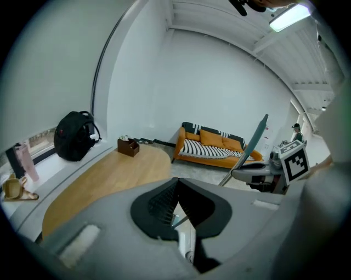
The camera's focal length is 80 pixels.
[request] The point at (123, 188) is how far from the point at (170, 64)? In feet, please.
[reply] 7ft
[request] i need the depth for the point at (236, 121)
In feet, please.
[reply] 5ft
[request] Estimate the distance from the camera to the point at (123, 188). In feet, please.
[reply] 1ft
